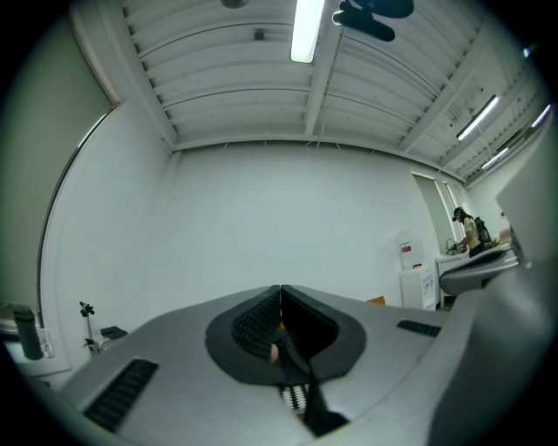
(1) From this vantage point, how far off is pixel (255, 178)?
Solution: 146.8 cm
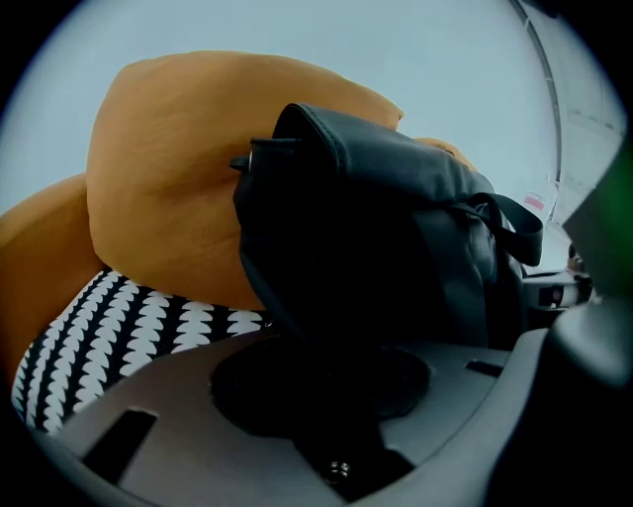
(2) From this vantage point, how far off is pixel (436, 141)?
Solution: 23.8 cm
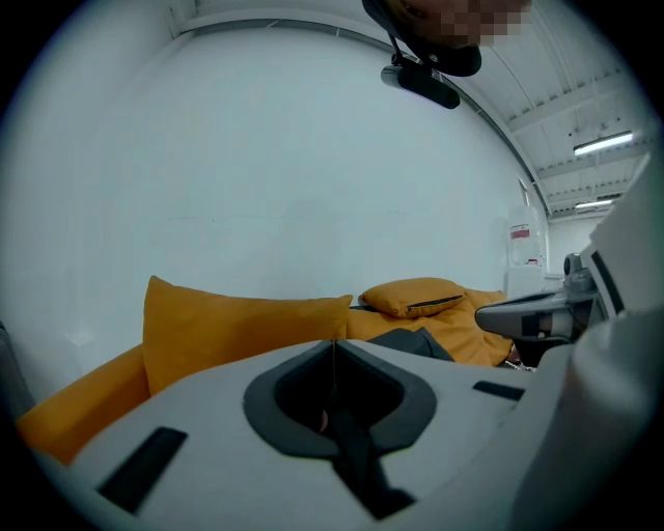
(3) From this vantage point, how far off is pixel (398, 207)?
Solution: 58.3 cm
